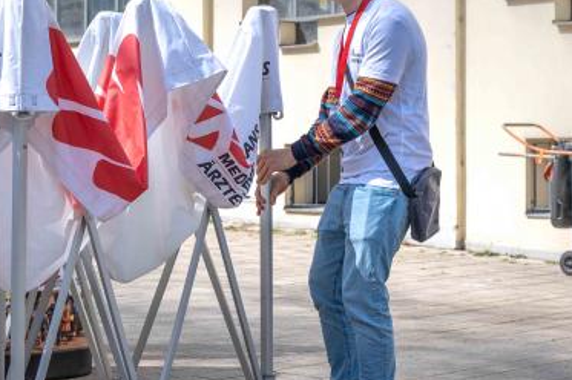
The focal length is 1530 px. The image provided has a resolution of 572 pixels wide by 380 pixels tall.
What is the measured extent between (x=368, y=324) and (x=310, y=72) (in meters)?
11.5

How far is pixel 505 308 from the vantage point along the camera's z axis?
11048 mm

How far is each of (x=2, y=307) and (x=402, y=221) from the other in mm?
1780

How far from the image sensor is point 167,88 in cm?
585

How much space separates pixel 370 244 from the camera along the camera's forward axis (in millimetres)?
5857

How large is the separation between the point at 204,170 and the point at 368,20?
89cm

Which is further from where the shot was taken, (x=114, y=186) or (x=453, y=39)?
(x=453, y=39)

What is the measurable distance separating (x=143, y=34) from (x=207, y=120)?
18.0 inches

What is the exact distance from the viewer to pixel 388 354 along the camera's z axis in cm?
591

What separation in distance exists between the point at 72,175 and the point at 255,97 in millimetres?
1078

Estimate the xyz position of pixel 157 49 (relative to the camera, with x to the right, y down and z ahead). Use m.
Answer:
(-0.50, -0.55, 5.92)

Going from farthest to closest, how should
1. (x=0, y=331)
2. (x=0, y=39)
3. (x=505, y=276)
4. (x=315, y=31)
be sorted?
(x=315, y=31) > (x=505, y=276) > (x=0, y=331) > (x=0, y=39)

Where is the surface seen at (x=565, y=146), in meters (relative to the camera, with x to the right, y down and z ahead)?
(2.45, -0.39, 13.59)

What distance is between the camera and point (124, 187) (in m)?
5.60

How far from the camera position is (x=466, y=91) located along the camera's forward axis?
1561 cm

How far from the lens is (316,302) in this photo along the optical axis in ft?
20.3

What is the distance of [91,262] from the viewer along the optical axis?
728cm

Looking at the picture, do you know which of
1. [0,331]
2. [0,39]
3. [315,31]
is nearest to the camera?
[0,39]

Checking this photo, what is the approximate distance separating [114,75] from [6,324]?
1.60 meters

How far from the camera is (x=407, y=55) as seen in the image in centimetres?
594

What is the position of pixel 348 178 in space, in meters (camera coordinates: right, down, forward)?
(0.25, -0.05, 6.03)

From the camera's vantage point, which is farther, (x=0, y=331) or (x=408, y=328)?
(x=408, y=328)
